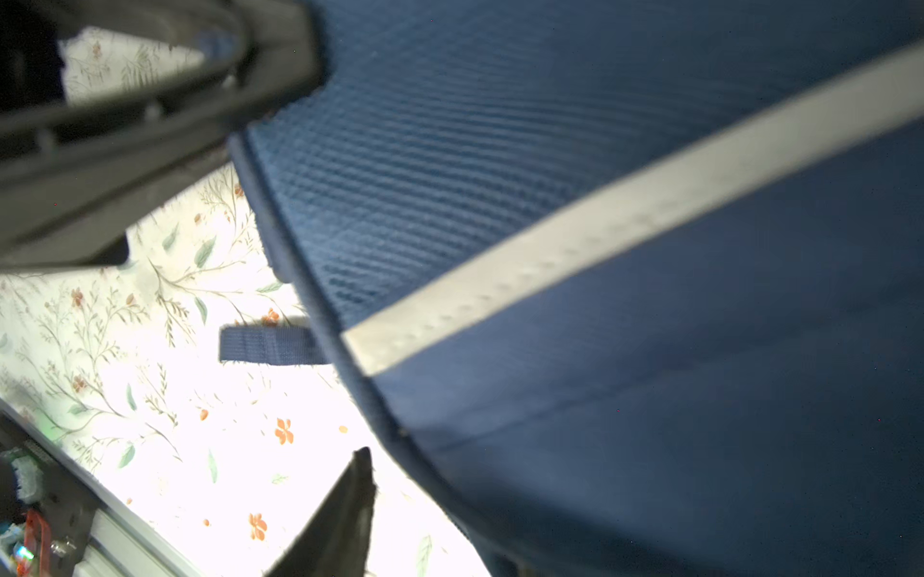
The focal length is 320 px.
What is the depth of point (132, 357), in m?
0.282
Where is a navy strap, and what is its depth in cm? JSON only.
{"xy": [274, 345], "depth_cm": 22.8}
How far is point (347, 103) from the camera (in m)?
0.060
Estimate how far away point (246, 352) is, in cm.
23.8
